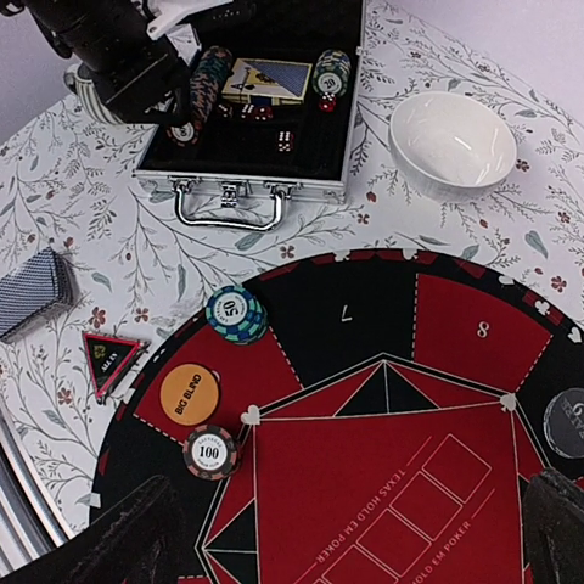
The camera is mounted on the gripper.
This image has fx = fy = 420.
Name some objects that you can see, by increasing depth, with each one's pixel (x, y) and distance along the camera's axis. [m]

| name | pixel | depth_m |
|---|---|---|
| black triangular all-in button | [242, 567] | 0.252 |
| black triangular all-in button | [239, 535] | 0.261 |
| poker chip | [211, 453] | 0.264 |
| orange big blind button | [190, 393] | 0.298 |
| black triangular all-in button | [108, 359] | 0.300 |
| black triangular all-in button | [371, 398] | 0.308 |
| black triangular all-in button | [403, 397] | 0.309 |
| poker chip | [232, 310] | 0.313 |
| silver poker case | [239, 174] | 0.353 |
| white bowl | [448, 146] | 0.382 |
| red die | [286, 139] | 0.383 |
| red die | [262, 113] | 0.400 |
| poker chip | [332, 71] | 0.401 |
| deck of cards | [256, 82] | 0.407 |
| red die | [327, 101] | 0.410 |

